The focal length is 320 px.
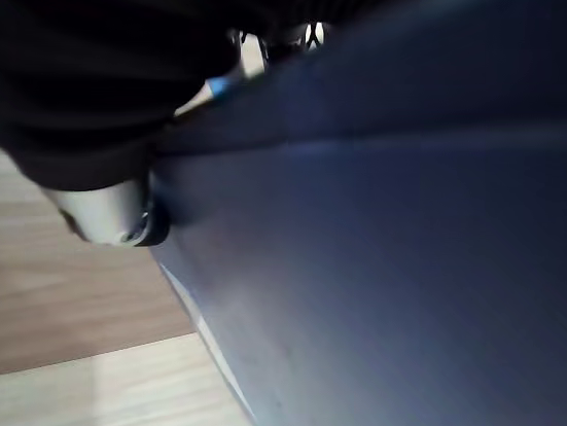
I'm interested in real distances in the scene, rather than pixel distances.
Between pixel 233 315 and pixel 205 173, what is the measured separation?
49 mm

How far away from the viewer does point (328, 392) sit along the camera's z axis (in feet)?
0.276

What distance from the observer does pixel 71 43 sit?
0.044 meters

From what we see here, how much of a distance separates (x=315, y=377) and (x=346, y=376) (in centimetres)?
1.2

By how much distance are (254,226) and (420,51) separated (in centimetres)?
4.8

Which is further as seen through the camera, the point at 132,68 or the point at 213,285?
the point at 213,285

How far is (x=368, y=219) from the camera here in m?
0.049

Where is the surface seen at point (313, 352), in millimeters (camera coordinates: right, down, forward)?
(7, 35, 80)

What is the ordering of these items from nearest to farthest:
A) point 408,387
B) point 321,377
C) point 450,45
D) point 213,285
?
point 450,45, point 408,387, point 321,377, point 213,285

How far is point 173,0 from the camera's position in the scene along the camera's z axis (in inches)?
1.81

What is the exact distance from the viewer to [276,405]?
109mm

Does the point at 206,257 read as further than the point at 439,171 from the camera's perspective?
Yes

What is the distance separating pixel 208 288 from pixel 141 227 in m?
0.029

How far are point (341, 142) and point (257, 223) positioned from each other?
3.2 cm

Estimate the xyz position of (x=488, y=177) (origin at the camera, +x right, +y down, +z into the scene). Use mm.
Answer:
(22, -4, 35)

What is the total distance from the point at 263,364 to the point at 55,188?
76mm

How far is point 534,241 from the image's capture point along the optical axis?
35 mm

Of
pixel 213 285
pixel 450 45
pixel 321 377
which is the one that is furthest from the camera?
pixel 213 285

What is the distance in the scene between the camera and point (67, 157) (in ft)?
0.203

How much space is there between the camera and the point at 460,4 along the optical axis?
3.2cm

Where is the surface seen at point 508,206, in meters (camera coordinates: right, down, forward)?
(0.024, -0.001, 0.035)

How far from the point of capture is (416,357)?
5.6cm

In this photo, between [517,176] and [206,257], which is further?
[206,257]
